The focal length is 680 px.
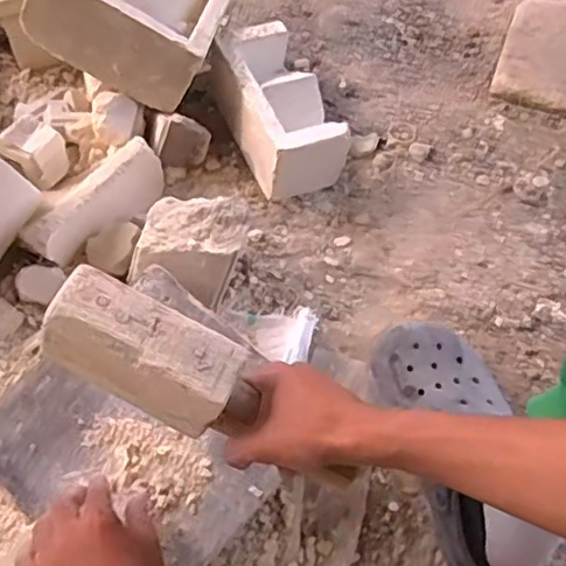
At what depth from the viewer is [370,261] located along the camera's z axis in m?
0.806

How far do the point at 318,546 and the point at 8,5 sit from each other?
2.435 ft

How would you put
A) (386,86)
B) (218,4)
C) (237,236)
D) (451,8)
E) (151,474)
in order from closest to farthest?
1. (151,474)
2. (237,236)
3. (218,4)
4. (386,86)
5. (451,8)

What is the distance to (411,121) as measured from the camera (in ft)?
2.945

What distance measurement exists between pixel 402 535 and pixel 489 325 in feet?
0.828

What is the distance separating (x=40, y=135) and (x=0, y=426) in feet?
1.105

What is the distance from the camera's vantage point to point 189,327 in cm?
47.2

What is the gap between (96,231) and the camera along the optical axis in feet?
2.450

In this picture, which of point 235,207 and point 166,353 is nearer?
point 166,353

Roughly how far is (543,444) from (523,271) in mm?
445

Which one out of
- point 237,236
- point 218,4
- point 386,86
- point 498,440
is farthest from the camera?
point 386,86

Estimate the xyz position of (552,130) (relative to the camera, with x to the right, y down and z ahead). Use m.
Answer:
(0.356, -0.203, 0.891)

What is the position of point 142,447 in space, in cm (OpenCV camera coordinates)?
(-12.4, 14.5, 60.0)

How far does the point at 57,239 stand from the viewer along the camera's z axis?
0.704m

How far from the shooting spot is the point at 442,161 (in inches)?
34.28

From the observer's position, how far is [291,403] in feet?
1.575

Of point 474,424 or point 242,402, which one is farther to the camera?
point 242,402

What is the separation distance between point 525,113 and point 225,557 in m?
0.670

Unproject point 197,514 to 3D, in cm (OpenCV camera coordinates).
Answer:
(-7.3, 19.8, 58.2)

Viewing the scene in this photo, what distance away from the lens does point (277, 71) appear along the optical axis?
2.915 feet

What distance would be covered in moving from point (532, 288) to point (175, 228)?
0.416 m

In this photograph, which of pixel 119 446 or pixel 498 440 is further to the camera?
pixel 119 446

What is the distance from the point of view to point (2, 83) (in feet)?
2.991
